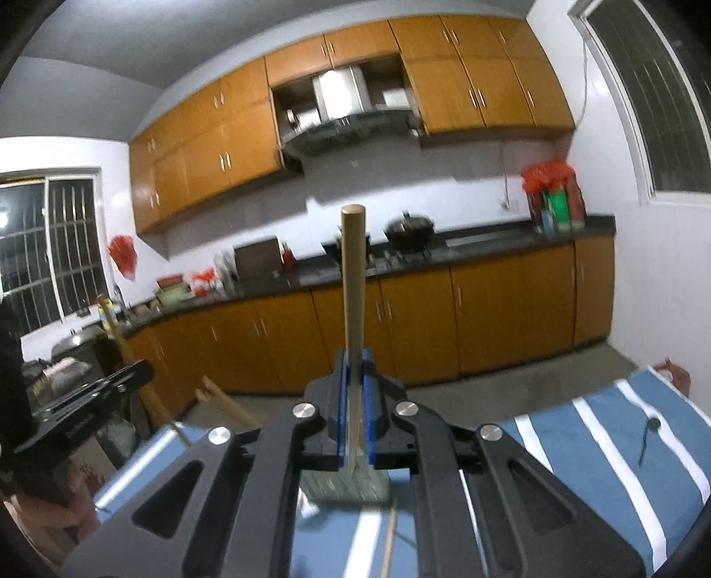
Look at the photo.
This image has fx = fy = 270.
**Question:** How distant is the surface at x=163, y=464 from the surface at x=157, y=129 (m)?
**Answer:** 2.5 m

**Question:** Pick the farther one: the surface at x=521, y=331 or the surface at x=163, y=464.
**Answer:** the surface at x=521, y=331

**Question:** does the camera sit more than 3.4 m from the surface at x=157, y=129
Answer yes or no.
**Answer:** no

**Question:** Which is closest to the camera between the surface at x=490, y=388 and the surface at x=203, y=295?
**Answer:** the surface at x=490, y=388

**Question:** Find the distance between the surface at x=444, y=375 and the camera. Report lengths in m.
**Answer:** 1.5 m

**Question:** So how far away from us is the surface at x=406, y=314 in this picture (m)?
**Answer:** 1.5 m

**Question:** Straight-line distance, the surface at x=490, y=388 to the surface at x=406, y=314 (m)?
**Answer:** 0.7 m

